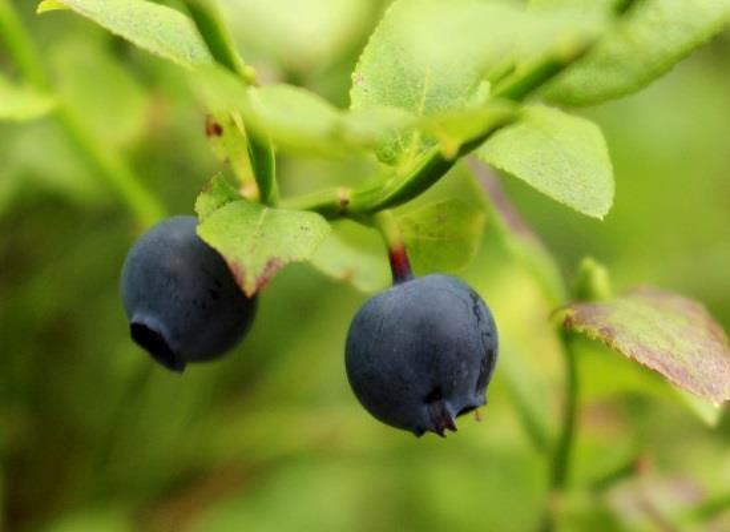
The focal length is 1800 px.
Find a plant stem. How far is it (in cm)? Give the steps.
Pixel: (567, 418)
Endpoints: (561, 490), (569, 333)
Size in the image = √((569 - 561)² + (490 - 333)²) = 157 px
Physical size ≈ 1.1 cm
Depth = focal length × physical size / size in the image = 1800 × 1.1 / 157 = 12.6 cm
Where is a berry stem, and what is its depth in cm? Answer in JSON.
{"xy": [394, 246], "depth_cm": 9.4}
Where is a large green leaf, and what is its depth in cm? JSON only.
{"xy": [556, 158], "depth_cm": 9.1}
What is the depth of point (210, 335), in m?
0.09
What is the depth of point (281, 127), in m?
0.07
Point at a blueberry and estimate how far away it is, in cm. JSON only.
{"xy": [422, 353], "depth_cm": 8.7}
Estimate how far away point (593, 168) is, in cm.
9.1
